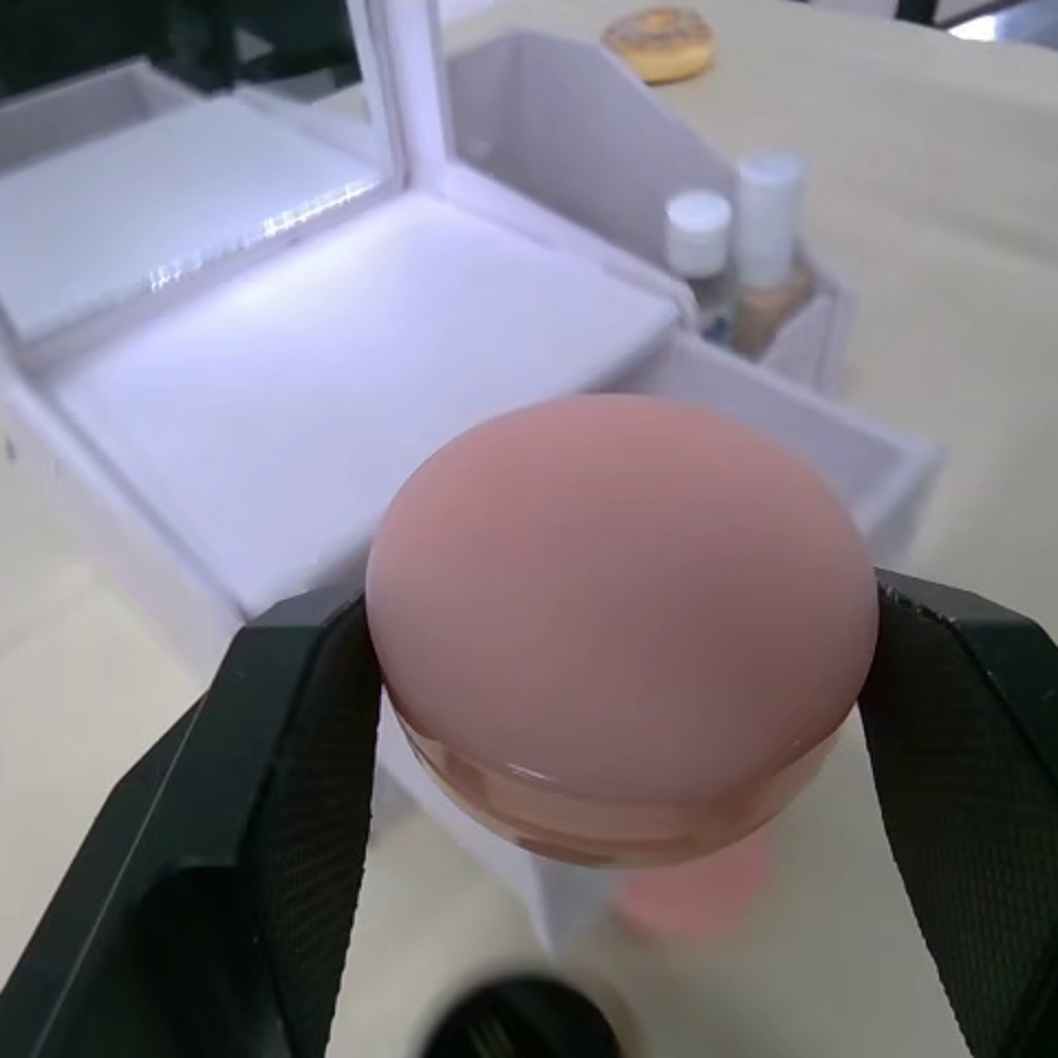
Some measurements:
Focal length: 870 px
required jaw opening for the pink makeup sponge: 52 millimeters.
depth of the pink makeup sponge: 85 millimeters.
